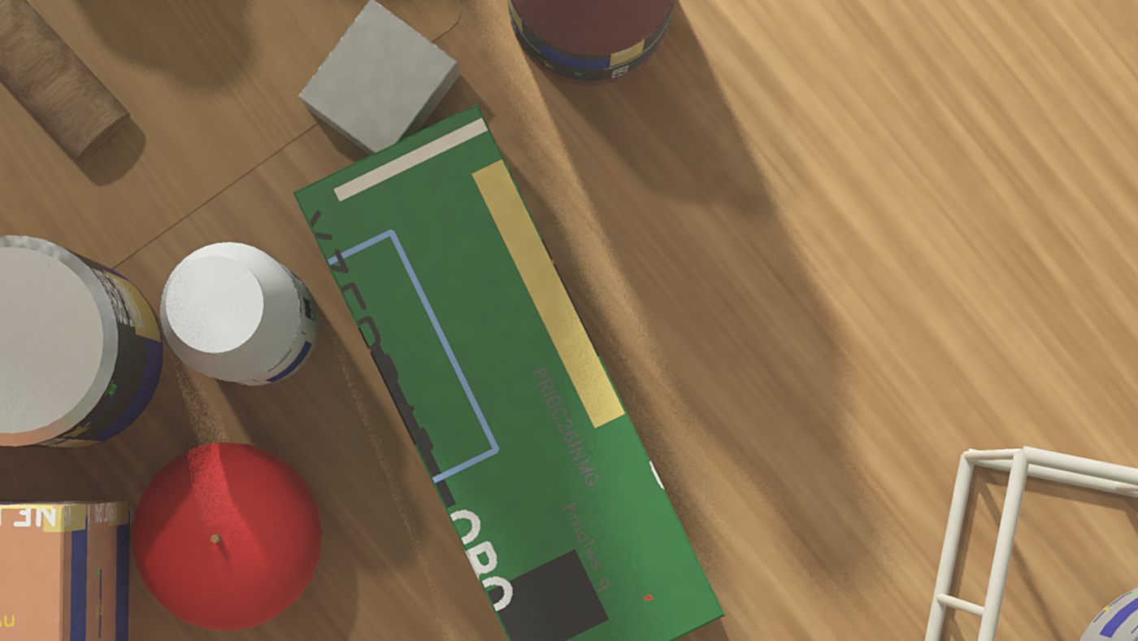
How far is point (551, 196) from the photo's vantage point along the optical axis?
1.124 metres

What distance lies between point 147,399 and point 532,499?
0.491 feet

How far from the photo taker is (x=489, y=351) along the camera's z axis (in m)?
1.049

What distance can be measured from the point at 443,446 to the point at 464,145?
3.89 inches

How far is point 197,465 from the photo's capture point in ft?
3.511

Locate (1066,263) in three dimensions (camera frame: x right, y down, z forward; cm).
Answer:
(17.4, -2.0, 112.3)

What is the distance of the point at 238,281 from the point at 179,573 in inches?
4.93

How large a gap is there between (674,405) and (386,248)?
0.131 meters

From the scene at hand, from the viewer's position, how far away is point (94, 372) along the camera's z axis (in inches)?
39.28

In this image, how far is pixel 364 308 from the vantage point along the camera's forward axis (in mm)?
1050

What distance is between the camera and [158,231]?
1.122 m

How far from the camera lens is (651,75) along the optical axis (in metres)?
1.126

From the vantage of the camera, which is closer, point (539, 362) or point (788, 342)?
point (539, 362)

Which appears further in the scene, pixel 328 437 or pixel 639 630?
pixel 328 437

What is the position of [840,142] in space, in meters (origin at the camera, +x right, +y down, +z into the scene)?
(0.095, -0.062, 1.125)

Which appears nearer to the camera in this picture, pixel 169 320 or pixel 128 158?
pixel 169 320

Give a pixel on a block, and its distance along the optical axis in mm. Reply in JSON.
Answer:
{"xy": [380, 80], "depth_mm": 1090}

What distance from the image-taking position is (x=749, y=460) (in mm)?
1119
